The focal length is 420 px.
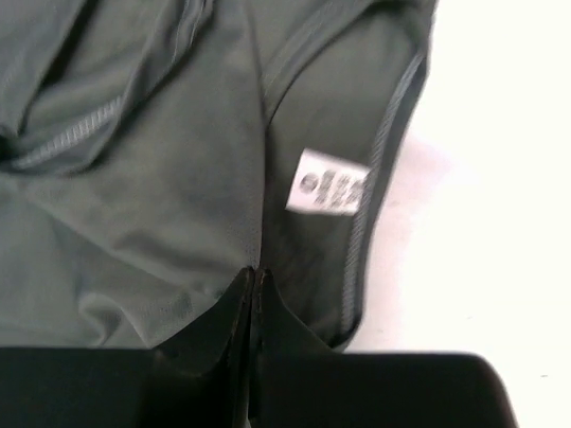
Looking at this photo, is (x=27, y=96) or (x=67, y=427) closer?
(x=67, y=427)

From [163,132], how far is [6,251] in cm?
10.4

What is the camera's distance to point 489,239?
19.5 cm

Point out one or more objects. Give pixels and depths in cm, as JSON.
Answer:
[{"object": "shirt", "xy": [125, 216], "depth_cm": 19.1}]

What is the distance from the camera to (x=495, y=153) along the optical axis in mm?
183

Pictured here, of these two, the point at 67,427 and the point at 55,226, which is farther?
the point at 55,226

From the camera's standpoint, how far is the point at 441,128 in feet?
0.594

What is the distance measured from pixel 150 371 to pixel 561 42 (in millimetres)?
201

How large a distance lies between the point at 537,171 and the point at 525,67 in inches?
1.76

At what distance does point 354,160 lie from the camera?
0.615 feet

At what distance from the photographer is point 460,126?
0.181m

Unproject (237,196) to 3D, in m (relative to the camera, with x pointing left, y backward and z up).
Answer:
(0.022, -0.188, 0.008)

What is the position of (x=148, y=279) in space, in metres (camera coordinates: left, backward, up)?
(0.066, -0.197, -0.031)

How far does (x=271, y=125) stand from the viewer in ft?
0.609

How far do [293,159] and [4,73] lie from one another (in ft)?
0.440

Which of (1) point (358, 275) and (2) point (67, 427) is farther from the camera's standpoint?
(1) point (358, 275)

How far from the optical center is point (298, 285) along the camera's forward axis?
198 millimetres

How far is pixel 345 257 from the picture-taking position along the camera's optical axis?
0.641ft
